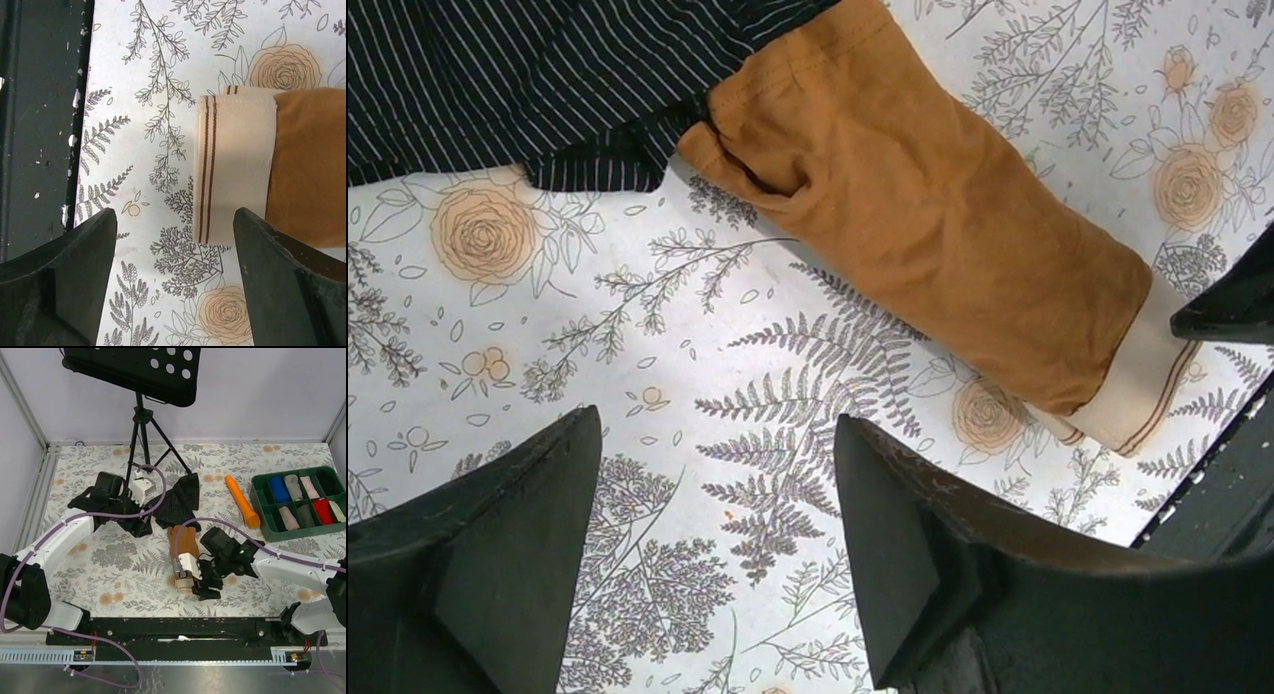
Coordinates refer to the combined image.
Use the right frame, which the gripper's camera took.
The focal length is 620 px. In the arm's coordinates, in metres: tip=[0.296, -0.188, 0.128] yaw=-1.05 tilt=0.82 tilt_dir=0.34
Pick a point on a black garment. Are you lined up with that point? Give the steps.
Black garment: pixel (543, 87)
Going straight down, the gripper lands at: (670, 378)
Gap right in the image: about -0.047 m
Gap up in the image: about 0.109 m
Image right, in the arm's axes = (cos(yaw), sin(yaw)) = (cos(-1.05), sin(-1.05)) = (0.498, -0.867)
Image up, in the arm's axes = (-sin(yaw), cos(yaw)) = (0.867, 0.498)
Move = gap right * image right + gap up * image up = -0.047 * (0.498, -0.867) + 0.109 * (0.867, 0.498) = (0.071, 0.095) m
Goal = tip + move = (0.296, -0.188) + (0.071, 0.095) = (0.367, -0.093) m
Length of the move = sqrt(0.071^2 + 0.095^2) = 0.119 m
Lined up (within 0.02 m)? 0.119 >= 0.02, so no
